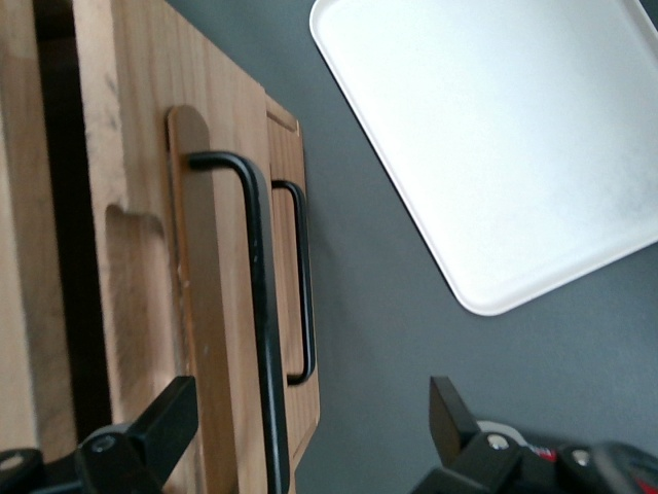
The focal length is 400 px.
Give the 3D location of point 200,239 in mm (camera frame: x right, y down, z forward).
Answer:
(-57, -4, 170)

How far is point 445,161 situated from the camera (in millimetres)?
410

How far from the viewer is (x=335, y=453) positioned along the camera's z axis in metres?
0.459

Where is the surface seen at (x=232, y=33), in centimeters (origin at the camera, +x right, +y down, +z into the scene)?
(-11.6, -24.6, 45.1)

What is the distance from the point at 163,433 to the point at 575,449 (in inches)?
4.29

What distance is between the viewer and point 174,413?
12.1cm

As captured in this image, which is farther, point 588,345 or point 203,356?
point 588,345

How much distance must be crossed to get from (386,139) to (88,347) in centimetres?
33.8

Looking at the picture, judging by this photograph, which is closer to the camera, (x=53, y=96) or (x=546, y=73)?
(x=53, y=96)

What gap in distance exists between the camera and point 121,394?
0.138 metres

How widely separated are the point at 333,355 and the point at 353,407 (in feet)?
0.206

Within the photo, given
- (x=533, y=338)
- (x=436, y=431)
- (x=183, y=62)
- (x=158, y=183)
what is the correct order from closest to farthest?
1. (x=436, y=431)
2. (x=158, y=183)
3. (x=183, y=62)
4. (x=533, y=338)

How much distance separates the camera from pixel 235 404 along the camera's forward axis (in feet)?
0.621

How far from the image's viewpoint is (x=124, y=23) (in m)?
0.138

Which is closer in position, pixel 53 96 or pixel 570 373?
pixel 53 96

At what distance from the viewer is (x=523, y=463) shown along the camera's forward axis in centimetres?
9.0

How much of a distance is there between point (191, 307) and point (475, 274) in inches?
12.76

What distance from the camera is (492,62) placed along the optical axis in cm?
39.5

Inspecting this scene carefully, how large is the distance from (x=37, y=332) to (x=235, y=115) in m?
0.151

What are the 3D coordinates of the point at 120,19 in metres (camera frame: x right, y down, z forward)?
(-0.074, -0.079, 0.136)

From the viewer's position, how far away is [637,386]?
0.387 metres

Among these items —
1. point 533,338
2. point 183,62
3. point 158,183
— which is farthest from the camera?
point 533,338

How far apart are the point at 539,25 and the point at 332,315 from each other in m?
0.363
